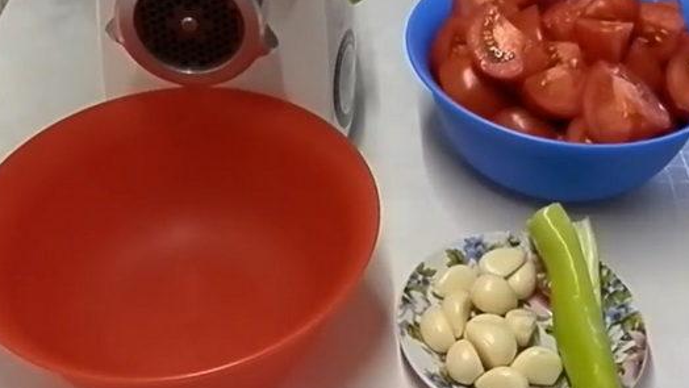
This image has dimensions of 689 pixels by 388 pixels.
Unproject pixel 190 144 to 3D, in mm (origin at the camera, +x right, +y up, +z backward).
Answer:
(-99, 32, -656)

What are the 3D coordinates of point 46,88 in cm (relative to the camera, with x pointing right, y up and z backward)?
(-22, 8, -77)

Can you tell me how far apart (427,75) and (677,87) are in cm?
16

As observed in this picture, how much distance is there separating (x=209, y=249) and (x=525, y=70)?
0.76 feet

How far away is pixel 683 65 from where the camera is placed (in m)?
0.65

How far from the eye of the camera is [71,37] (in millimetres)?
818

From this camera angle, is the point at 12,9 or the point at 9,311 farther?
the point at 12,9

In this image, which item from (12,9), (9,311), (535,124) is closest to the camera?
(9,311)

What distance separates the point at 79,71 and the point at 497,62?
0.33 m

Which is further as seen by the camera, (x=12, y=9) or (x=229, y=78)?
(x=12, y=9)

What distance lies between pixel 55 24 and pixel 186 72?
0.26 metres

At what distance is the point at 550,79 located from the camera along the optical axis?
63cm

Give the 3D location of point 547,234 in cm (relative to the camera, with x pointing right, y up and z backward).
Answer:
(12, -2, -60)

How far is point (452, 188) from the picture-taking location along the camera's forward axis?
27.4 inches

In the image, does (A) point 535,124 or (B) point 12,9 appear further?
(B) point 12,9

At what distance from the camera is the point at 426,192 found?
2.27 ft

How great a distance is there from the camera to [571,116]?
0.63m

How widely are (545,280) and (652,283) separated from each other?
0.07m

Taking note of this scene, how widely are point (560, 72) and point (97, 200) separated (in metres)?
0.30

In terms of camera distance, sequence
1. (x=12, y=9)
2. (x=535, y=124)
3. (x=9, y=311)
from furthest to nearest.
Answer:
(x=12, y=9)
(x=535, y=124)
(x=9, y=311)

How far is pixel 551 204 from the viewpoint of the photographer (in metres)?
0.64

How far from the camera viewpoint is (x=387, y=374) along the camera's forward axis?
58cm

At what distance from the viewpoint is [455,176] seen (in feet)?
2.31
